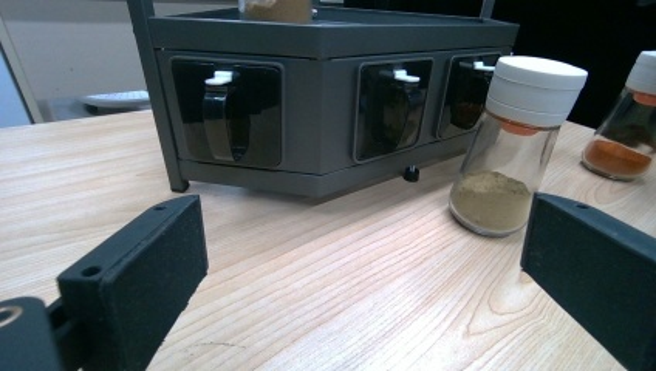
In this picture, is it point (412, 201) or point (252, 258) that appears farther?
point (412, 201)

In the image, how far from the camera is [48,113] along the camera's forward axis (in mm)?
1212

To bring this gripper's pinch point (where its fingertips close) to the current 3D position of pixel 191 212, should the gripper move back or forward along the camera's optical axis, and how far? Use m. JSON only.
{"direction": "back", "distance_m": 0.024}

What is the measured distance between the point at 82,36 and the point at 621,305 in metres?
1.515

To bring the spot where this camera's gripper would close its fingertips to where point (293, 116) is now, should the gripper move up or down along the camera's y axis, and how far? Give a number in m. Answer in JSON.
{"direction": "up", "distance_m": 0.057}

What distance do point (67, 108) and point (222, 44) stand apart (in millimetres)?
1371

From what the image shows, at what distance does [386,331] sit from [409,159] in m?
0.179

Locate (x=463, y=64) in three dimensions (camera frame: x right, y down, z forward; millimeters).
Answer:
(120, -109, 297)

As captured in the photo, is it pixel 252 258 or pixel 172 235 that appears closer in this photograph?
pixel 172 235

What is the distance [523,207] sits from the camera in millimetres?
256

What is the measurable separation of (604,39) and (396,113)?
822 millimetres

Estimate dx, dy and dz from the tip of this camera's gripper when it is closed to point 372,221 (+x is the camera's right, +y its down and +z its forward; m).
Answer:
(0.027, 0.022, 0.167)

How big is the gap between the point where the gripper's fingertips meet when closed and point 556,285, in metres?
0.059

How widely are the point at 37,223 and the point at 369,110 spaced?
0.260 meters

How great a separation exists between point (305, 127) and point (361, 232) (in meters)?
0.092

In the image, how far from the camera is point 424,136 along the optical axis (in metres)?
0.321

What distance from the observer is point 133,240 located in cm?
7.1

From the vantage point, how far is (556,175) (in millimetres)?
380

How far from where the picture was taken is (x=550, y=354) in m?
0.184

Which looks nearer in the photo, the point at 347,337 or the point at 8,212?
the point at 347,337

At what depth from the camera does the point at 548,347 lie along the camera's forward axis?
7.43 inches

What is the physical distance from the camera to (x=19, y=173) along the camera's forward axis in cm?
30.1

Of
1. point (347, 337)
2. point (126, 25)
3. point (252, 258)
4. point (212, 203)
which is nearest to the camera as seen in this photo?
point (347, 337)

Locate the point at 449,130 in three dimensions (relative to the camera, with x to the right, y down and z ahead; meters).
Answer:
(0.122, -0.057, 0.340)

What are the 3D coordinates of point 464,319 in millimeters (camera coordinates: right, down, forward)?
(82, 80, 201)

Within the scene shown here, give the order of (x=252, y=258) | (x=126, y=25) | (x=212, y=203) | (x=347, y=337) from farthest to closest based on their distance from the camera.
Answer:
(x=126, y=25) → (x=212, y=203) → (x=252, y=258) → (x=347, y=337)

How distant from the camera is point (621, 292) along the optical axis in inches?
2.73
